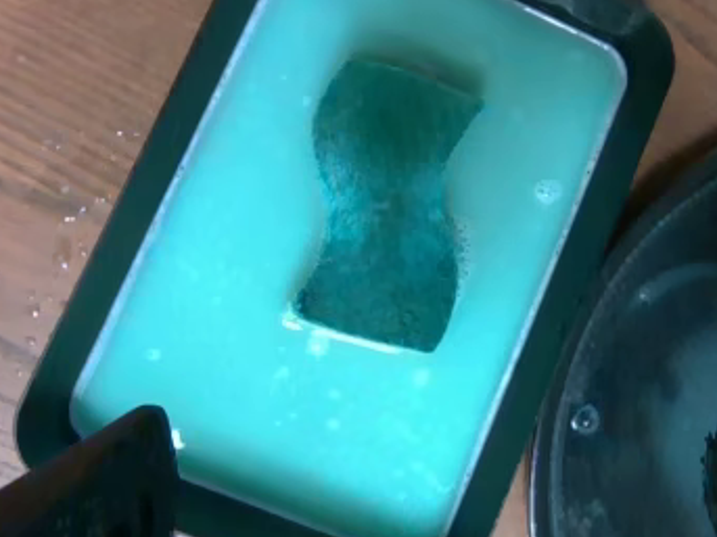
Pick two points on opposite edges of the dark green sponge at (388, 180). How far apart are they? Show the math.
Physical size ≈ 11.4 cm
Endpoints: (369, 339), (402, 70)
Size in the image = sqrt((402 - 369)^2 + (339 - 70)^2) = 271 px
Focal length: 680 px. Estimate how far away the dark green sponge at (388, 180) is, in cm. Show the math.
Distance from the camera = focal length * physical size / size in the image = 680 * 11.4 / 271 = 28.6 cm
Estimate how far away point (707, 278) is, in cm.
32.9
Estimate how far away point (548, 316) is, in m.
0.31
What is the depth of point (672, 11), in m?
0.34
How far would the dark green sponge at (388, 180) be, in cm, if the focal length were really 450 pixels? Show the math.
Distance from the camera = focal length * physical size / size in the image = 450 * 11.4 / 271 = 18.9 cm
